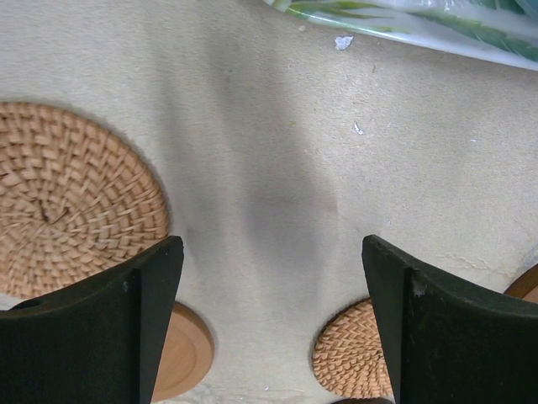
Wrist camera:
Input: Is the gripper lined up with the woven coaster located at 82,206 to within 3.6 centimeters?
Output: no
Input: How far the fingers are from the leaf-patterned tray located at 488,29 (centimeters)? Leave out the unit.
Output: 12.0
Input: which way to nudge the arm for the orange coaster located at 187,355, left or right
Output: left
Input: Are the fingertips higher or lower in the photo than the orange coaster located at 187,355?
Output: higher
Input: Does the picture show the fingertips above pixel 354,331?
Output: yes
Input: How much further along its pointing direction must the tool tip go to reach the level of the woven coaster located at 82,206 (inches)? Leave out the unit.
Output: 0.3
